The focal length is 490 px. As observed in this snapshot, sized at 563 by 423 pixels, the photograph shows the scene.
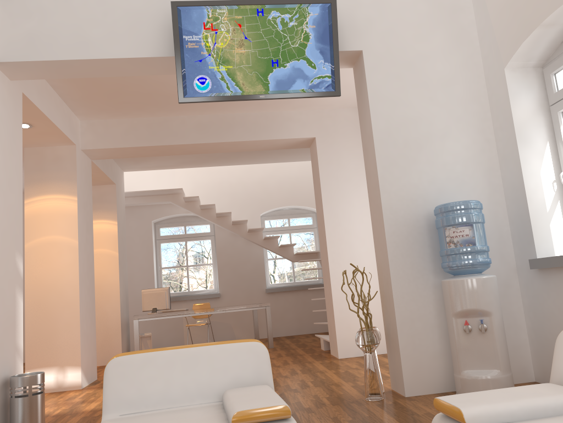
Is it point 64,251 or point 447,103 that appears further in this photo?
point 64,251

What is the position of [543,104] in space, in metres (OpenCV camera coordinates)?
(2.23, -0.91, 4.15)

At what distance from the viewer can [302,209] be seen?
11.0 metres

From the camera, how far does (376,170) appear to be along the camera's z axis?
4.25 m

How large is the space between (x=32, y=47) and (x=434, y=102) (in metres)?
3.49

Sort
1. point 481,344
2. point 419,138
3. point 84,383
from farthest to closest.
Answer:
point 84,383 → point 419,138 → point 481,344

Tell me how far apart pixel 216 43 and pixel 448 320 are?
293 centimetres

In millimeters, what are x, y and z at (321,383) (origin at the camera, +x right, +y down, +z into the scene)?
(396, 1684, 4779)

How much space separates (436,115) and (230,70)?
187 centimetres

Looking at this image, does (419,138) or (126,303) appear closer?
(419,138)

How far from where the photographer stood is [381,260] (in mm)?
4285

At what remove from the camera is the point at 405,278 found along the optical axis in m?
4.08

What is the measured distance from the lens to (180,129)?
21.7 feet

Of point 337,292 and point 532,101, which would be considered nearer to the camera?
point 532,101

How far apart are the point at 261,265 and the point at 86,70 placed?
662 cm

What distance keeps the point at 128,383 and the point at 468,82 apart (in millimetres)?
3764

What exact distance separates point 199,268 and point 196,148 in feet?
19.6

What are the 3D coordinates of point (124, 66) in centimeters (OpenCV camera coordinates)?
(-139, -127, 431)

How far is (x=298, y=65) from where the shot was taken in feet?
13.7

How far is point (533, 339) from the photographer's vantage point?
4034 millimetres

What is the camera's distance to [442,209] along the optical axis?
152 inches

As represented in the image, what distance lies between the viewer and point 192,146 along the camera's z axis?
6.70 meters

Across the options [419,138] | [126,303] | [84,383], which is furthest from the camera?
[126,303]
